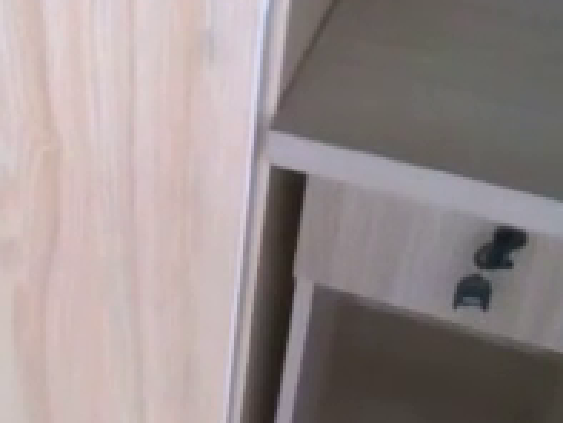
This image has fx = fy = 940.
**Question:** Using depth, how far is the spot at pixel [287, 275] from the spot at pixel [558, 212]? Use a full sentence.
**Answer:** The spot at pixel [287, 275] and the spot at pixel [558, 212] sit about 25.8cm from each other.

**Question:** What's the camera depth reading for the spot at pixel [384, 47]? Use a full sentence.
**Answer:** The camera sees the spot at pixel [384, 47] at a depth of 69.5cm.

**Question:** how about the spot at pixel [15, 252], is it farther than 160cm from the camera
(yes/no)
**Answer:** No.

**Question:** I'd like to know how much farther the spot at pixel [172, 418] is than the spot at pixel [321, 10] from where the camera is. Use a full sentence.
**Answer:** The distance from the camera to the spot at pixel [172, 418] exceeds that to the spot at pixel [321, 10] by 13.5cm.

